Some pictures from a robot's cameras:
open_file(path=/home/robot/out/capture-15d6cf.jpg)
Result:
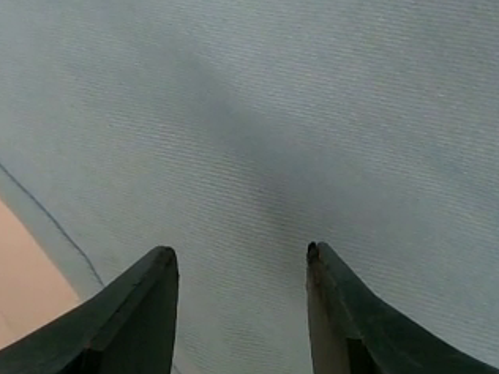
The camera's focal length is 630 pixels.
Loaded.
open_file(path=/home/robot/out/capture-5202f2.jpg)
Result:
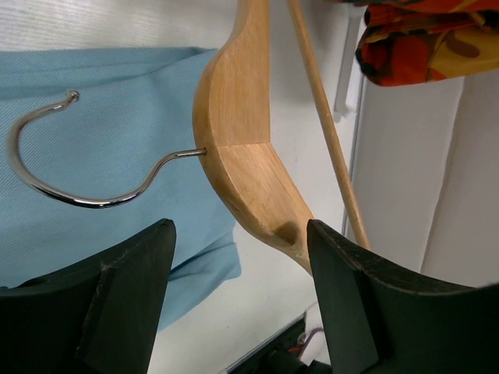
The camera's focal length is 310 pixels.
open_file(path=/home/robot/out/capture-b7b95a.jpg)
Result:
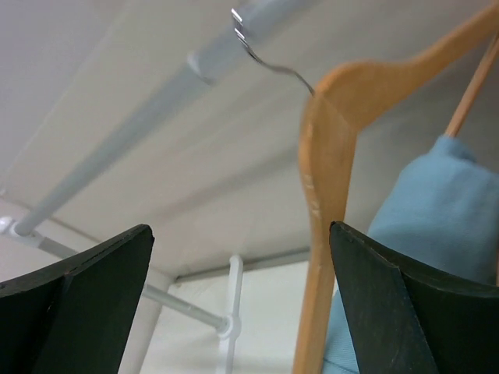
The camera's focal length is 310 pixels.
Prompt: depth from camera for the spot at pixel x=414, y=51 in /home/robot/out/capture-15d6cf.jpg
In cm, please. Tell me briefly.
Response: It's 19.5 cm away.

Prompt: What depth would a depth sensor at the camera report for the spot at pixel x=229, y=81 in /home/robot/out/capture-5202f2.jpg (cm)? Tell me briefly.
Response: Roughly 14.0 cm from the viewpoint.

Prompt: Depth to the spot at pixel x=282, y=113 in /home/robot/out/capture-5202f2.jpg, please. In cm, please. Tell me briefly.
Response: Estimated at 42.6 cm.

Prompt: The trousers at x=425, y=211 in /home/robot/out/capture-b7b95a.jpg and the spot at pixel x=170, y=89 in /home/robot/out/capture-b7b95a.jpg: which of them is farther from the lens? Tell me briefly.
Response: The farther one is the trousers at x=425, y=211 in /home/robot/out/capture-b7b95a.jpg.

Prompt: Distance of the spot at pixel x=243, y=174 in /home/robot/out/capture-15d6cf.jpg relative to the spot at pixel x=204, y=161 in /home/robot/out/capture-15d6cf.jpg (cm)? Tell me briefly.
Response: Somewhere around 1.6 cm.

